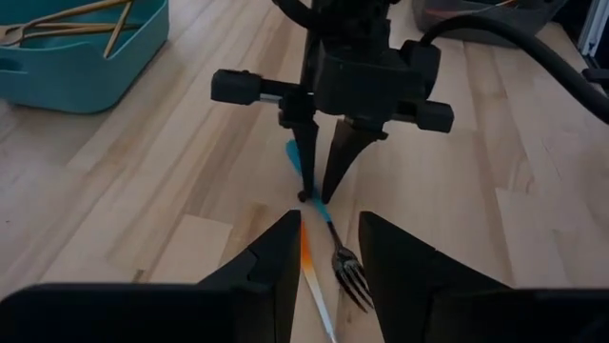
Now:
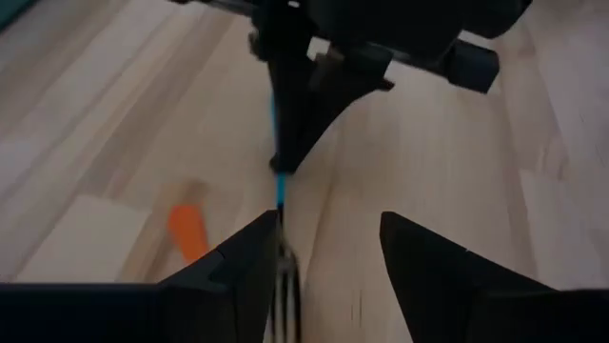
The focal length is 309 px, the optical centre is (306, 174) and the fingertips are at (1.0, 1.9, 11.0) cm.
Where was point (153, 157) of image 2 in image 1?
[229, 189]
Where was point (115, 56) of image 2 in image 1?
[193, 118]
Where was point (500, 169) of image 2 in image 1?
[480, 188]
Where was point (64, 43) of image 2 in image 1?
[158, 109]
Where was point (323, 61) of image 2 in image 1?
[342, 124]
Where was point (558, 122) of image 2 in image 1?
[525, 149]
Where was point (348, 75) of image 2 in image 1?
[359, 132]
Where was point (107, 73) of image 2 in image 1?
[189, 131]
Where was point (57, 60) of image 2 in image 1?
[156, 122]
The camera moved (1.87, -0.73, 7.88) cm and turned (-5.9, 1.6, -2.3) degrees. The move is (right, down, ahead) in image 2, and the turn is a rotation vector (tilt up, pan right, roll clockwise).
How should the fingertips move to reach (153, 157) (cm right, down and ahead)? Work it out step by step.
Match in image 1: (229, 189)
Lens distortion: small
Corrected for the turn = (229, 189) rotated by (5.9, -1.6, 2.3) degrees = (220, 154)
Shift in x = 220 - 153 = 67 px
Pixels from centre = 220 - 306 = -86 px
Depth = (focal length × move right - pixels from centre × move ahead) / shift = (309 × 1.87 - (-86) × 7.88) / 67 = (577.83 - (-677.68)) / 67 = 1255.51 / 67 = 18.7 cm
Right of the camera = (x - centre x) × depth / focal length = (153 - 306) × 18.7 / 309 = -9.3 cm
Down from the camera = (y - centre y) × depth / focal length = (157 - 174) × 18.7 / 309 = -1.0 cm
From the fingertips = (right, down, depth) - fingertips = (-9.3, -1.0, 18.7) - (1.0, 1.9, 11.0) = (-10.3, -2.9, 7.7) cm
Between the fingers? no
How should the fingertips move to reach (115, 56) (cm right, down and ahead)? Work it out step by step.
Match in image 1: (193, 118)
Lens distortion: small
Corrected for the turn = (193, 118) rotated by (5.9, -1.6, 2.3) degrees = (183, 79)
Shift in x = 183 - 115 = 68 px
Pixels from centre = 183 - 306 = -123 px
Depth = (focal length × move right - pixels from centre × move ahead) / shift = (309 × 1.87 - (-123) × 7.88) / 68 = (577.83 - (-969.24)) / 68 = 1547.07 / 68 = 22.8 cm
Right of the camera ≈ -14.3 cm
Down from the camera ≈ -8.8 cm
From the fingertips = (right, down, depth) - fingertips = (-14.3, -8.8, 22.8) - (1.0, 1.9, 11.0) = (-15.3, -10.7, 11.8) cm
Between the fingers? no
